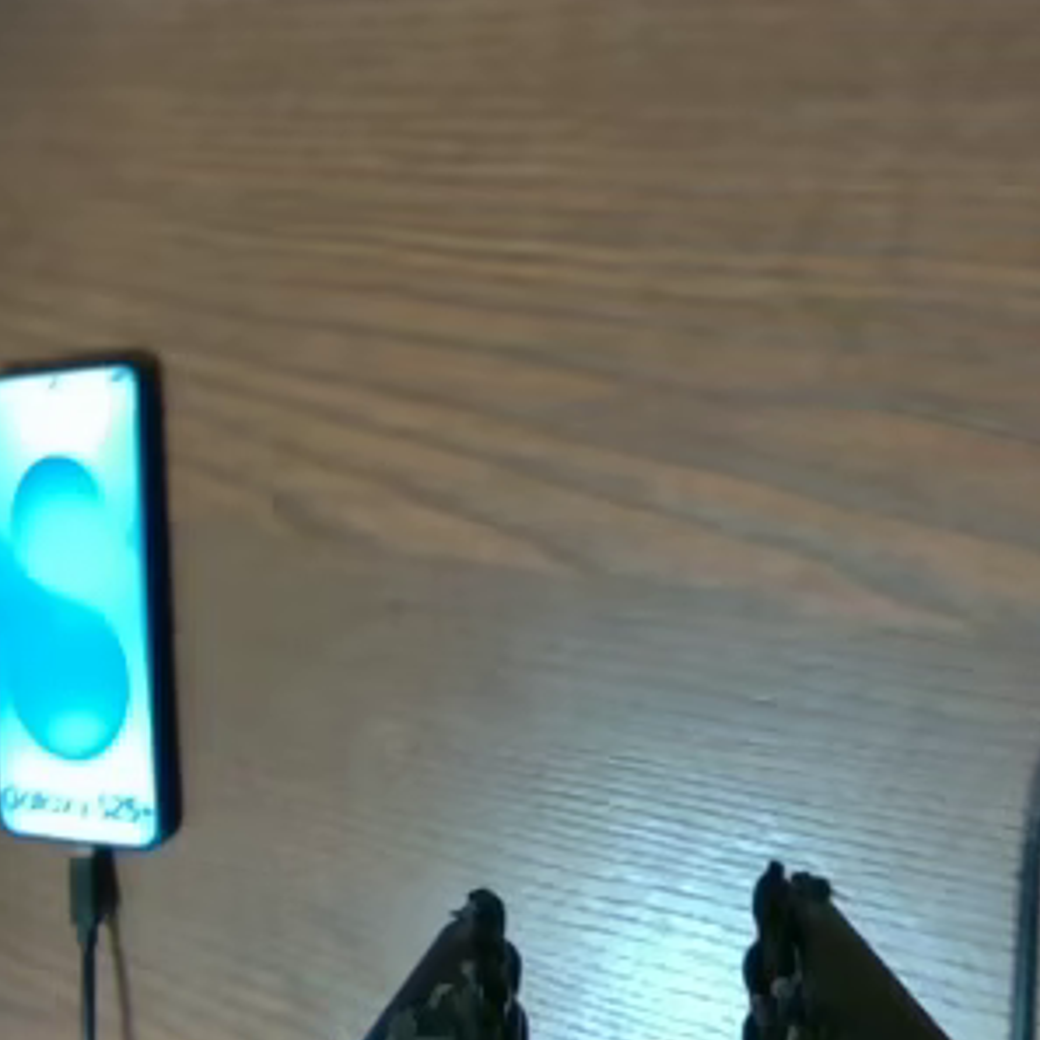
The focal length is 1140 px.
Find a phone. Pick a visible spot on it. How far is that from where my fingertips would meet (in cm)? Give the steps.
Where the fingertips would meet: pixel (596, 1004), depth ≈ 9.5 cm
Phone: pixel (75, 579), depth ≈ 37.2 cm
Ahead = object depth − fingertip depth = 37.2 − 9.5 = 27.7 cm
Right of the fingertips ≈ -17.2 cm
Down from the fingertips ≈ -3.7 cm
Distance = √(ahead² + right² + down²) = √(27.7² + (-17.2)² + (-3.7)²) = 32.8 cm
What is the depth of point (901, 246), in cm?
28.0
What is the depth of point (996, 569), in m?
0.276
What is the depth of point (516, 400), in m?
0.320
